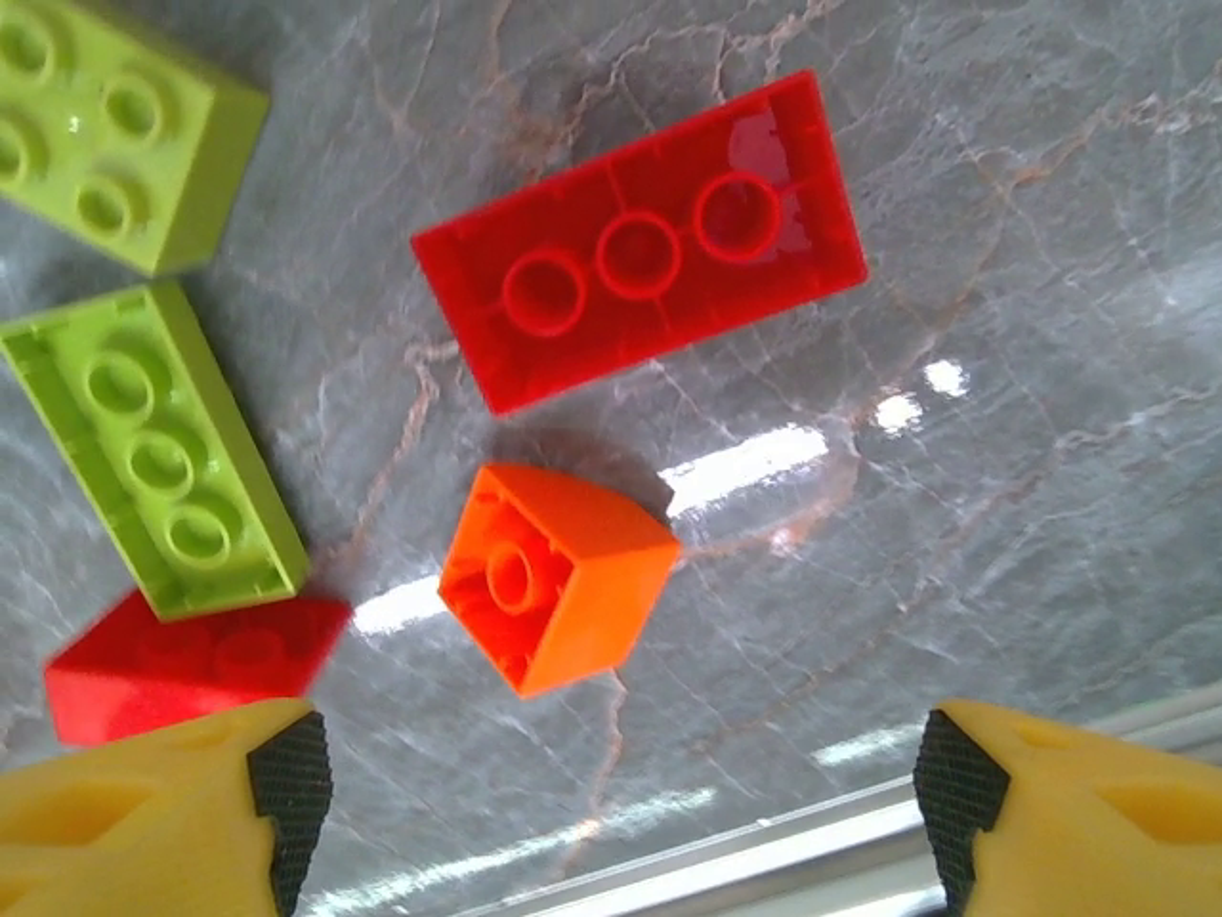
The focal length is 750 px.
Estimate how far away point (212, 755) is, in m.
0.073
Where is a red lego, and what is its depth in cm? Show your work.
Position in the image: (707, 228)
Opposite edges: (455, 333), (840, 173)
Size in pixels = √((840 − 455)² + (333 − 173)²) = 417 px
Actual size ≈ 6.3 cm
Distance from the camera = focal length × actual size ÷ size in pixels = 750 × 6.3 ÷ 417 = 11.3 cm
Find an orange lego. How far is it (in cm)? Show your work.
Position in the image: (558, 564)
Opposite edges: (503, 674), (591, 486)
Size in pixels = √((591 − 503)² + (674 − 486)²) = 208 px
Actual size ≈ 4.0 cm
Distance from the camera = focal length × actual size ÷ size in pixels = 750 × 4.0 ÷ 208 = 14.4 cm
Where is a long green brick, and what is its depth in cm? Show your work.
Position in the image: (117, 371)
Opposite edges: (83, 302), (228, 607)
Size in pixels = √((228 − 83)² + (607 − 302)²) = 338 px
Actual size ≈ 6.3 cm
Distance from the camera = focal length × actual size ÷ size in pixels = 750 × 6.3 ÷ 338 = 14.0 cm
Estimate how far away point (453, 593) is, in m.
0.151
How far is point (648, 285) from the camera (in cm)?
11.6
